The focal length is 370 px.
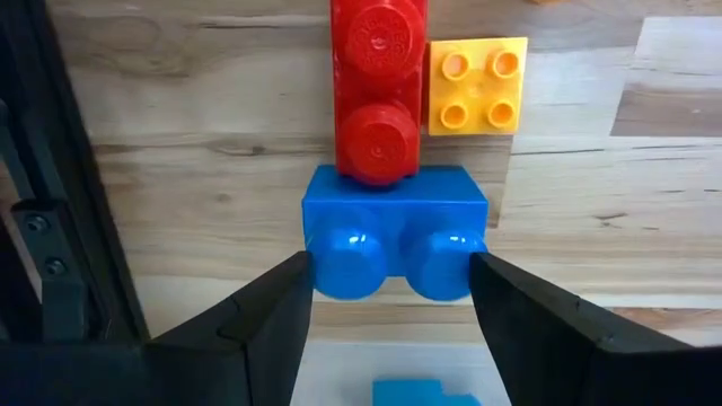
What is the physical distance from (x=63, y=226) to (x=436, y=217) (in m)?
0.148

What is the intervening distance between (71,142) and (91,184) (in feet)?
0.067

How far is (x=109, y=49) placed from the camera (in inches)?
5.71

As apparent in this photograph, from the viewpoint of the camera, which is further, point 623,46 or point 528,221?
point 528,221

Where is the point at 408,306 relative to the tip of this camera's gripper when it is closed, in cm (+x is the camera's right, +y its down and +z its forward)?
(1.4, 3.4, 8.4)

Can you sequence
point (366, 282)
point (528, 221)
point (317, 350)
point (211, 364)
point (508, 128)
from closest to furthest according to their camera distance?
point (211, 364) → point (366, 282) → point (508, 128) → point (528, 221) → point (317, 350)

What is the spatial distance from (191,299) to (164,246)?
1.36 inches

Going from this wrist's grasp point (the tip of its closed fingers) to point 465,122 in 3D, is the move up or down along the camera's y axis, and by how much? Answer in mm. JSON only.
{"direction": "up", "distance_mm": 49}

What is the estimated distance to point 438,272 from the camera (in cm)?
10.9

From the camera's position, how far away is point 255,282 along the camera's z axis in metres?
0.083

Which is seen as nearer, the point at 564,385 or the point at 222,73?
the point at 564,385

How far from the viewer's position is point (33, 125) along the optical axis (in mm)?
133

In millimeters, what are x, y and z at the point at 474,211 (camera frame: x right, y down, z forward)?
(35, 2, 116)

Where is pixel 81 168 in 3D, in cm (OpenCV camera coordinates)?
(-12.1, -1.6, 15.5)

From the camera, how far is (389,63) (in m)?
0.112

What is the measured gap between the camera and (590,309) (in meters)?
0.070

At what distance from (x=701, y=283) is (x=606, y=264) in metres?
0.050

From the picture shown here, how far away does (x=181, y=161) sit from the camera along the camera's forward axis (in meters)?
0.165

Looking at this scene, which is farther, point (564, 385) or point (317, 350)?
point (317, 350)

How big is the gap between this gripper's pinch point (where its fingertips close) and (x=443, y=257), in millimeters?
14

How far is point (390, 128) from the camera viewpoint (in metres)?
0.119

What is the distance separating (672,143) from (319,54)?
152mm

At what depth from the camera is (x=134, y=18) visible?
0.140 meters

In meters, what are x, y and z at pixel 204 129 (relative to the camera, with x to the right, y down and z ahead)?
(-0.069, -0.033, 0.158)

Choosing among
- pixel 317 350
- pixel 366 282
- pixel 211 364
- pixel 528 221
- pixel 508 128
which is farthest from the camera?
pixel 317 350

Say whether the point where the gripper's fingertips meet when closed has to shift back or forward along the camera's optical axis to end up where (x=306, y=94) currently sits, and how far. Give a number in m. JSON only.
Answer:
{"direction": "forward", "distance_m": 0.041}

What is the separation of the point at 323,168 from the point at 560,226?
0.374 ft
